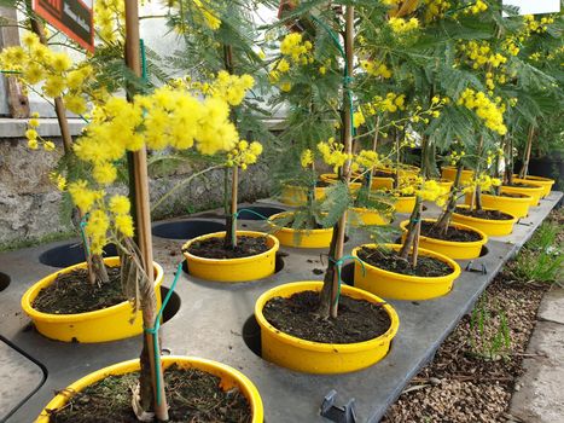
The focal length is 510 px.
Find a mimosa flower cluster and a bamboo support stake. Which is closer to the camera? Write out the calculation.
Mimosa flower cluster: at (156, 134), depth ≈ 38.7 cm
Bamboo support stake: at (348, 151), depth ≈ 68.6 cm
Compare the depths: 38.7 < 68.6
Closer: mimosa flower cluster
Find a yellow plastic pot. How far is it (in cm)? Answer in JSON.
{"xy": [320, 351], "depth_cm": 65.4}
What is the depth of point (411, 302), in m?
0.882
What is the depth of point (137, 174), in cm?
46.4
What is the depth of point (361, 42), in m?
0.691
